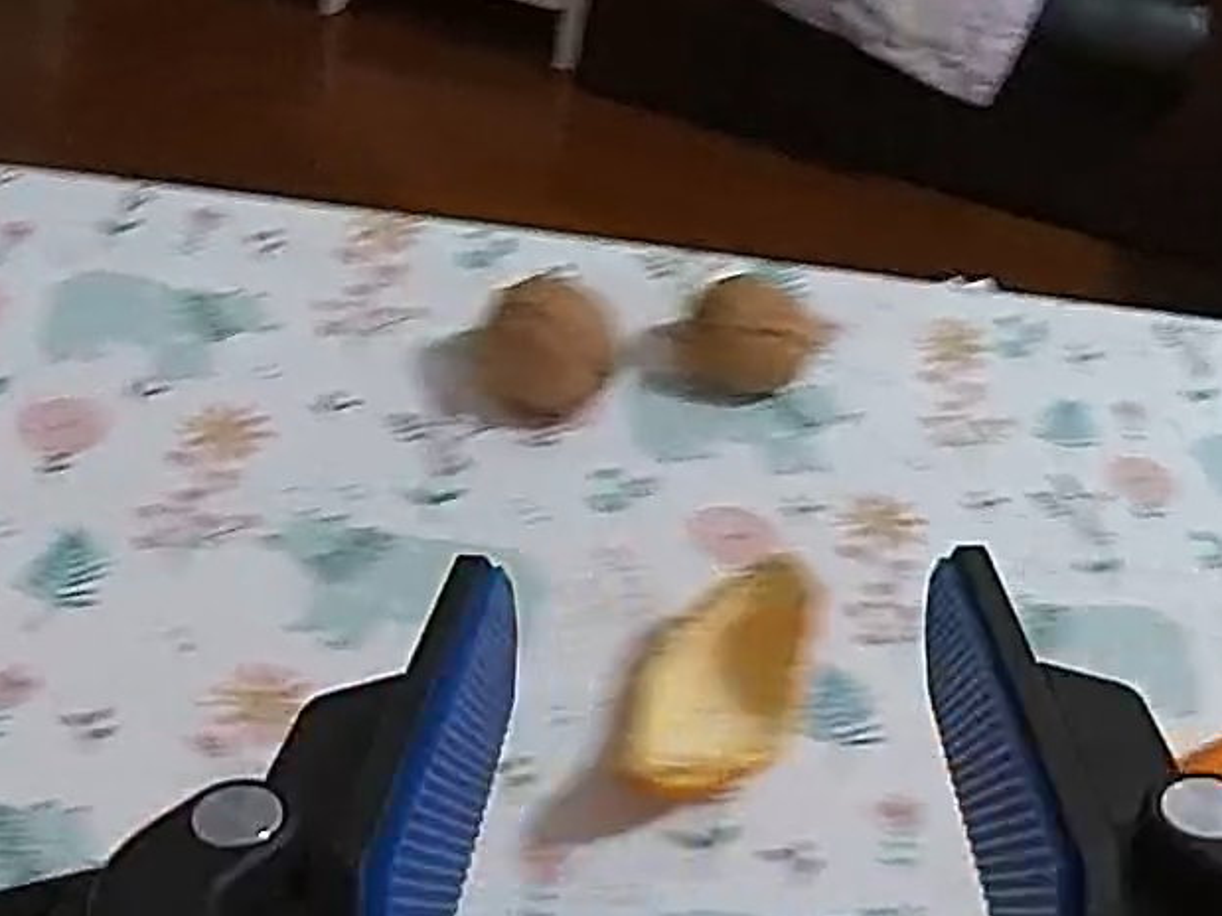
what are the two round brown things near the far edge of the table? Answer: they look like walnuts still in their shells.
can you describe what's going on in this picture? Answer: a gripper with two open jaws is reaching over a table covered in a white cloth with a colorful pattern. a few objects are sitting on the cloth, and the view is a bit blurry from motion. past the table edge there's a reddish-brown floor and some furniture.
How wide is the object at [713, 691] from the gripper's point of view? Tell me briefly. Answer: Just about 3.8 cm.
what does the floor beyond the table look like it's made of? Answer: it looks like polished reddish-brown wood.
